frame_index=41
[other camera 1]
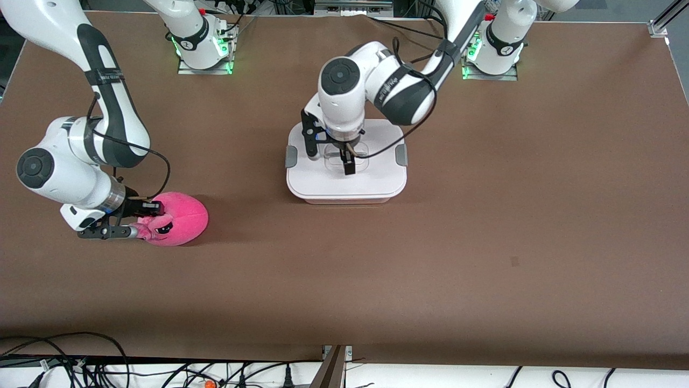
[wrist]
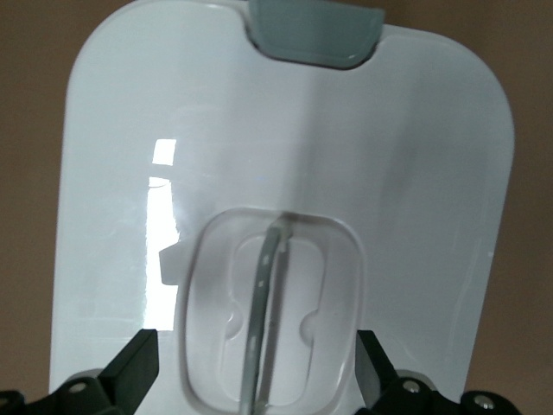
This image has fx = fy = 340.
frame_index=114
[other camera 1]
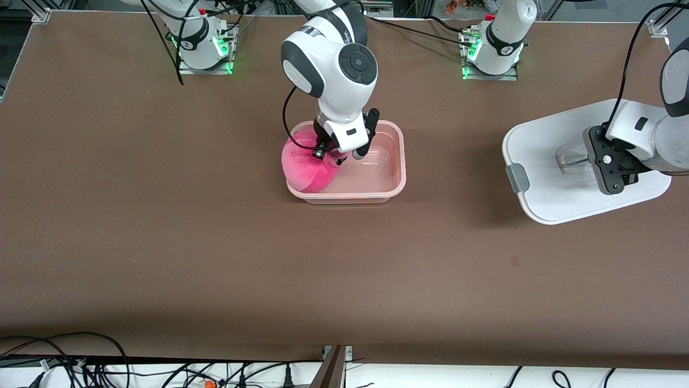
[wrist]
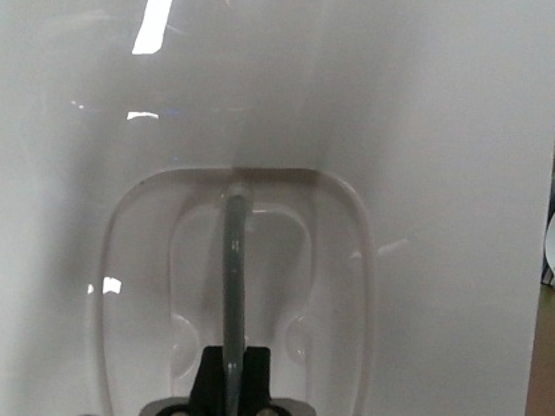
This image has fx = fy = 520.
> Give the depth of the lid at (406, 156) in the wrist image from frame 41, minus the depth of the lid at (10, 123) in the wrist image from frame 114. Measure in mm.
45 millimetres
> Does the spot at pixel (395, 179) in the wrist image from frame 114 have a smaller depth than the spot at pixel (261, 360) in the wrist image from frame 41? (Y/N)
Y
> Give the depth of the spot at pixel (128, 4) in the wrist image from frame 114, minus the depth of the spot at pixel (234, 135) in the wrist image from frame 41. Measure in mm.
-38 millimetres
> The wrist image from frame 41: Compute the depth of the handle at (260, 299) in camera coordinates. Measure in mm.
225 millimetres
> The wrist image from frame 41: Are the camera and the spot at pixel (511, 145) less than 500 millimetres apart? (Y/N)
Y
